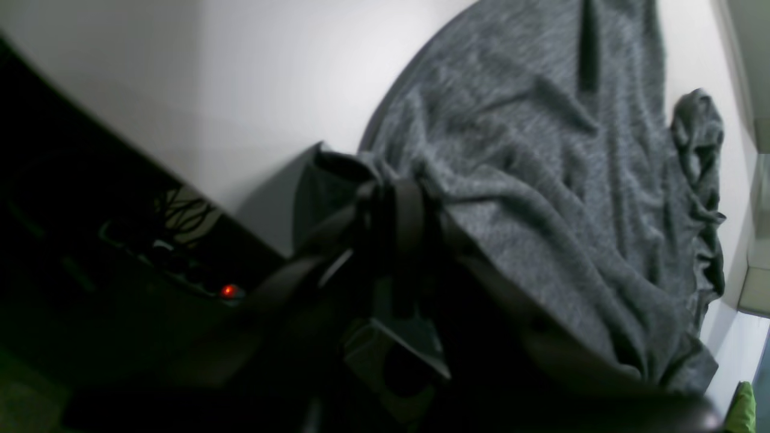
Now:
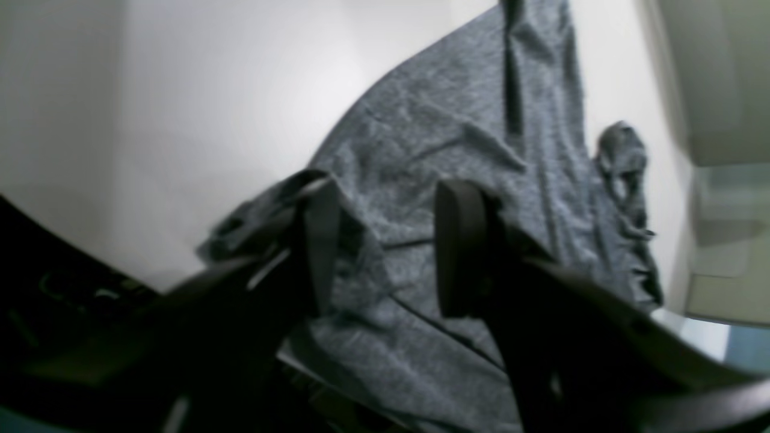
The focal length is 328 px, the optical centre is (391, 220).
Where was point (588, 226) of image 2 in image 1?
[658, 202]
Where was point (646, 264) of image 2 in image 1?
[712, 250]
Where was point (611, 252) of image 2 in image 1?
[678, 234]
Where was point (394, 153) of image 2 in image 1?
[464, 101]
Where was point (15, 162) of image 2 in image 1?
[102, 79]
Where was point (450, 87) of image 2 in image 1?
[523, 34]
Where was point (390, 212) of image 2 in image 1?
[456, 165]
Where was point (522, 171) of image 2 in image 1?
[593, 133]
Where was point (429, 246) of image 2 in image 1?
[494, 204]
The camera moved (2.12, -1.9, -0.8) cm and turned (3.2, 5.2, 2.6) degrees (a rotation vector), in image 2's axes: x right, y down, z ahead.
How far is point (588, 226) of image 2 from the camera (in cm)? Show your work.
Same point in image 1: (658, 202)
Lens distortion: small
With the camera's turn undone = (658, 202) rotated by (-3.2, -5.2, -2.6) degrees = (611, 210)
Disparity in x = 611 - 588 = 23 px
Pixels from centre = 611 - 391 = 220 px
Depth = (focal length * move right - pixels from centre * move ahead) / disparity = (328 * 2.12 - 220 * (-0.8)) / 23 = (695.36 - (-176)) / 23 = 871.36 / 23 = 37.9 cm
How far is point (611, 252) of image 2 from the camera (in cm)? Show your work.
Same point in image 1: (678, 234)
Lens distortion: small
With the camera's turn undone = (678, 234) rotated by (-3.2, -5.2, -2.6) degrees = (631, 239)
Disparity in x = 631 - 611 = 20 px
Pixels from centre = 631 - 391 = 240 px
Depth = (focal length * move right - pixels from centre * move ahead) / disparity = (328 * 2.12 - 240 * (-0.8)) / 20 = (695.36 - (-192)) / 20 = 887.36 / 20 = 44.4 cm
